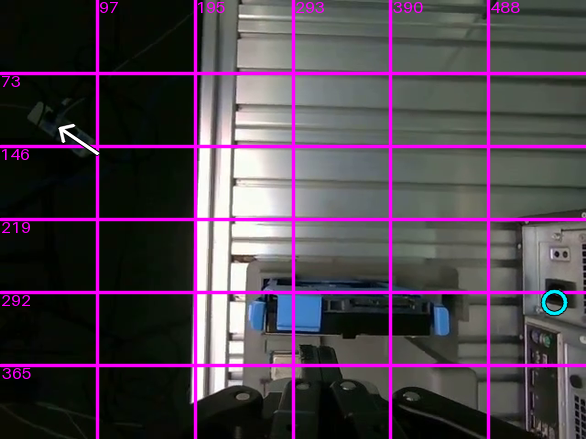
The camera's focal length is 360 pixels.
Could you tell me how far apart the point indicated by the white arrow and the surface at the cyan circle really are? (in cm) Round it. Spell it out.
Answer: one hundred thirty-seven centimetres
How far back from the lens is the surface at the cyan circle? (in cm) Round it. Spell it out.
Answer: thirty-four centimetres
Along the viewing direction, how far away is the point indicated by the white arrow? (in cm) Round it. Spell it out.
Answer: one hundred eighteen centimetres
